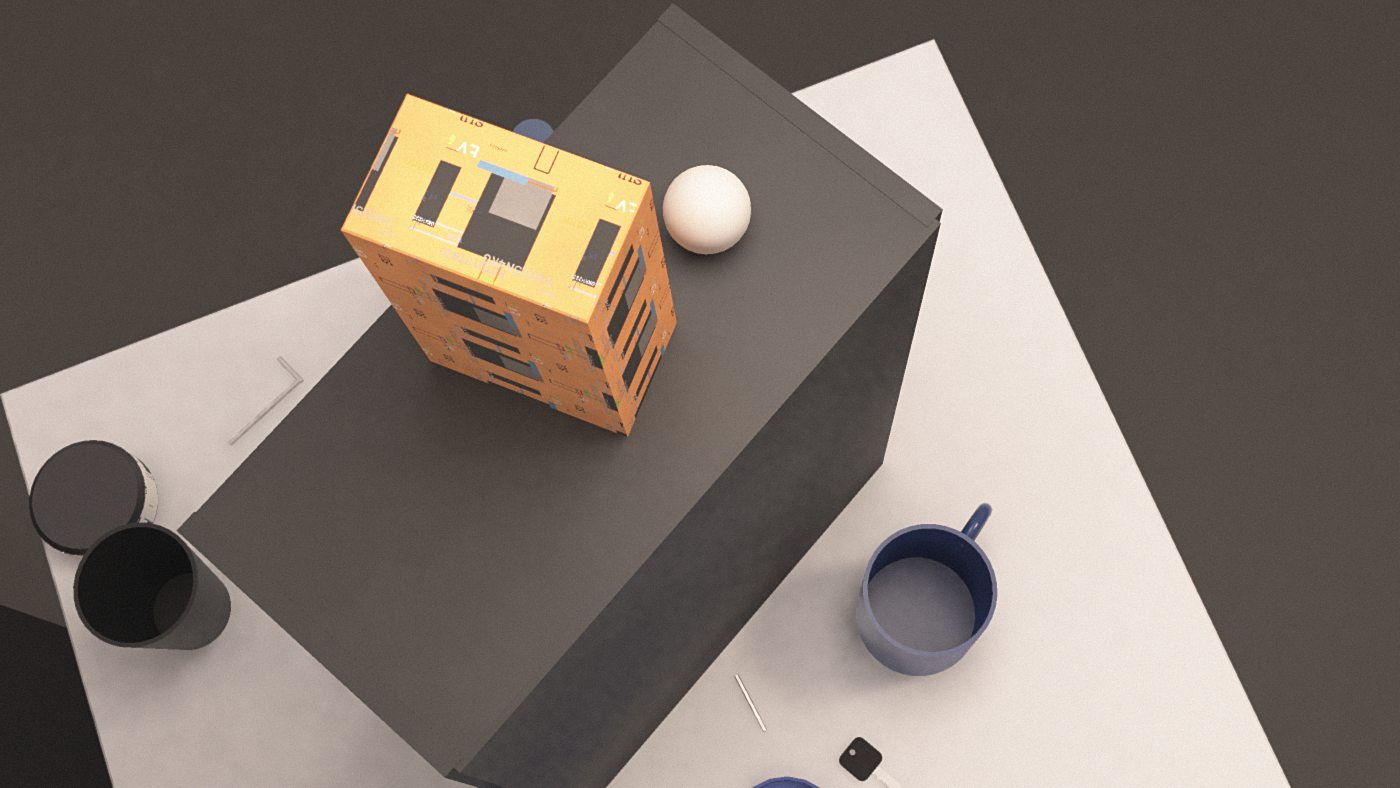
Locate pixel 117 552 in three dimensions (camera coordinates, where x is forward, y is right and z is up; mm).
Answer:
(1180, -397, -108)

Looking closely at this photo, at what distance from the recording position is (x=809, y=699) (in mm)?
1218

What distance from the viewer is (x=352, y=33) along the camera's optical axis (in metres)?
2.287

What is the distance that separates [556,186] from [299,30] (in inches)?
69.97

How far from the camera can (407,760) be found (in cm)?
121.9

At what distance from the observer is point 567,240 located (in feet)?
2.044

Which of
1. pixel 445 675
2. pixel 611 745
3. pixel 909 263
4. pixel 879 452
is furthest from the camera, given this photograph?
pixel 879 452

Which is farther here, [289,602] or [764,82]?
[764,82]

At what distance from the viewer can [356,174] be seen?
2.233 metres

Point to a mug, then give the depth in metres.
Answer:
(927, 596), 1.229 metres

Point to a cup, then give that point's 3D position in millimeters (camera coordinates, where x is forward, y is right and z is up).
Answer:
(149, 591), at (1243, -395, -142)

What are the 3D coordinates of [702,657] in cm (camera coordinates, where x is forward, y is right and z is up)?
(115.8, 0.2, -17.6)

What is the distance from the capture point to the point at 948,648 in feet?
3.999

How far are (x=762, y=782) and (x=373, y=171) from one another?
679 mm

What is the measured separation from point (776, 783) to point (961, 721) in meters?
0.136

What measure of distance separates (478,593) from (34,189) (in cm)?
171.1

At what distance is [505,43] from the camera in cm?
227.3

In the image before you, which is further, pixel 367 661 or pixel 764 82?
pixel 764 82

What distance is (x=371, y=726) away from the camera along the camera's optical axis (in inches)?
48.30
